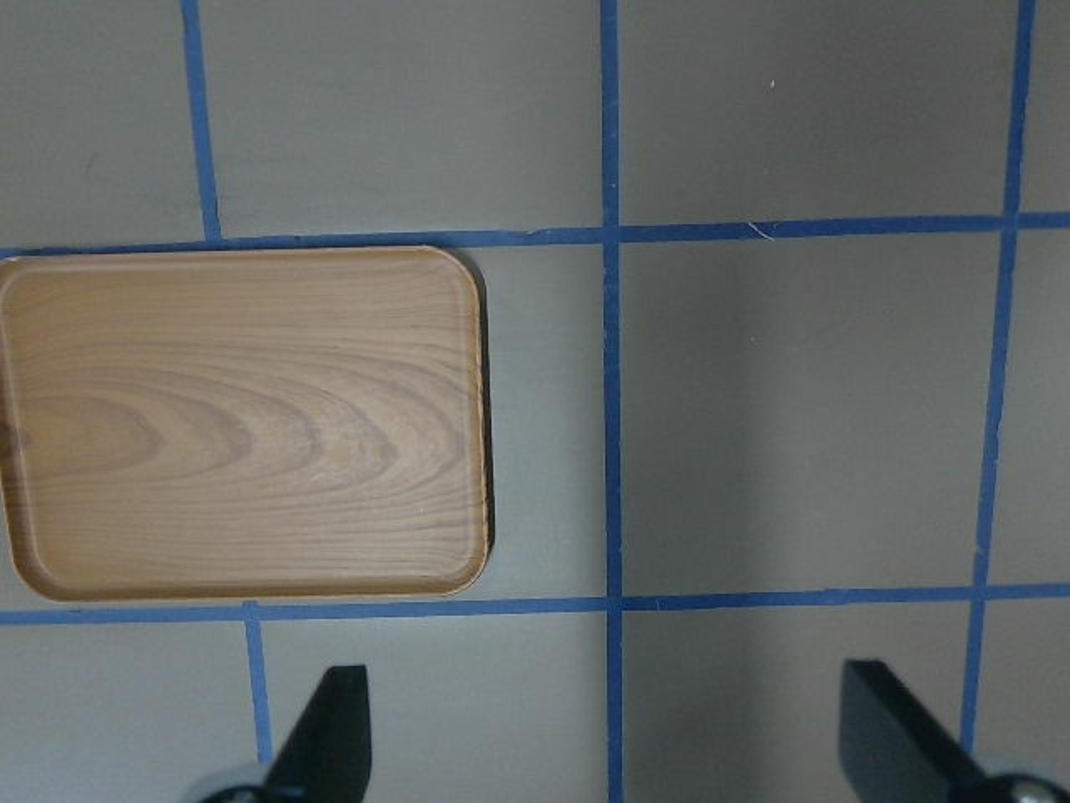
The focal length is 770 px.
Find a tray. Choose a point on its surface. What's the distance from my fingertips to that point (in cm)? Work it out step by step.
Where the fingertips would meet: at (599, 681), depth ≈ 16.0 cm
Tray: at (251, 422), depth ≈ 49.2 cm
Forward = object depth - fingertip depth = 49.2 - 16.0 = 33.2 cm
Right of the fingertips ≈ -19.7 cm
Down from the fingertips ≈ -4.4 cm
Total distance = sqrt(forward^2 + right^2 + down^2) = sqrt(33.2^2 + (-19.7)^2 + (-4.4)^2) = 38.9 cm
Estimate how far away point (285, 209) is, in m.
0.469
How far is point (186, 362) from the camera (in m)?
0.485
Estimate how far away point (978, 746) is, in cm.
53.4
